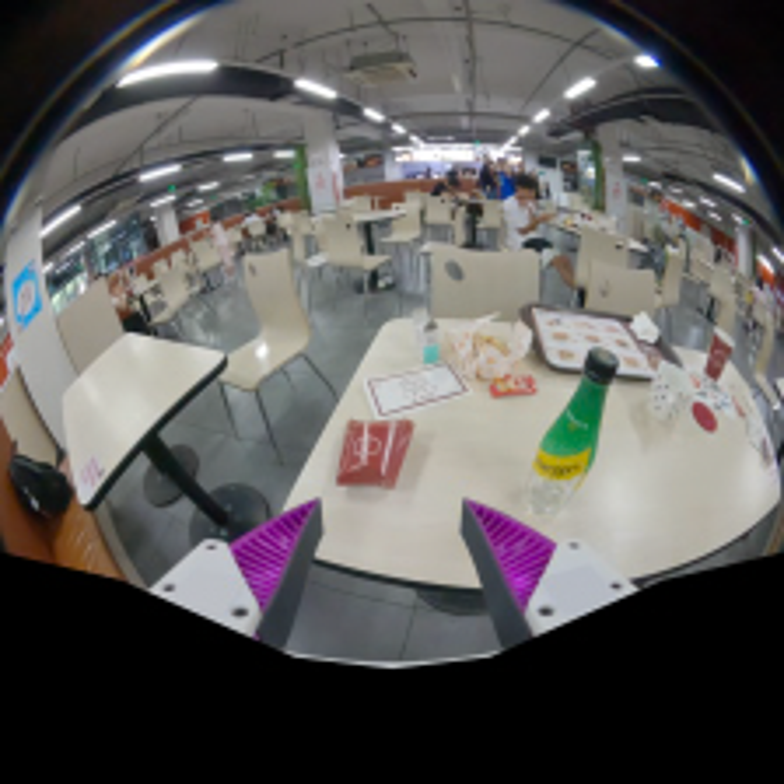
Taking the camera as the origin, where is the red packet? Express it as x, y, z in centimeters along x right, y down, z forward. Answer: (-2.2, 7.5, 38.2)
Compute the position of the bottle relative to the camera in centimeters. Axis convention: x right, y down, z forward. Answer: (16.6, 2.9, 24.3)
